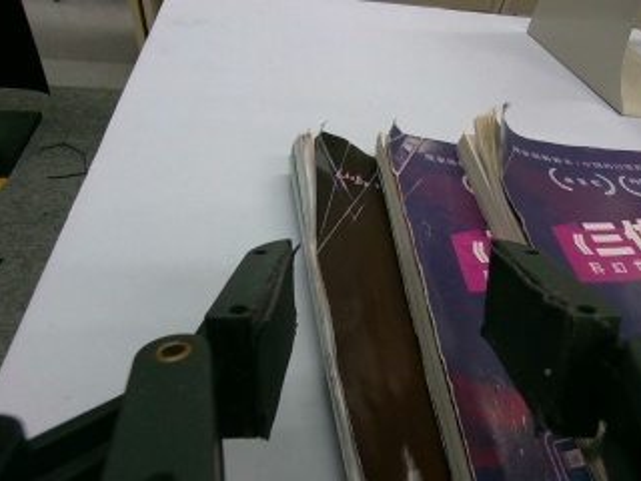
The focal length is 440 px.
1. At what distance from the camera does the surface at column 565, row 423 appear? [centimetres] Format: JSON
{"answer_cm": 7.0}
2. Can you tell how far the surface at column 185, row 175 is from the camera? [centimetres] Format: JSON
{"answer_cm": 18.9}
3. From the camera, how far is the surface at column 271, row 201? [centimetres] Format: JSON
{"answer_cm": 18.2}
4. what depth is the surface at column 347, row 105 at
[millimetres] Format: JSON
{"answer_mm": 242}
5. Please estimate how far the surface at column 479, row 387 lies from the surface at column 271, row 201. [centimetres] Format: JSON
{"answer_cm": 10.9}
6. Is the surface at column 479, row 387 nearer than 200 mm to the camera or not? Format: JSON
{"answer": true}
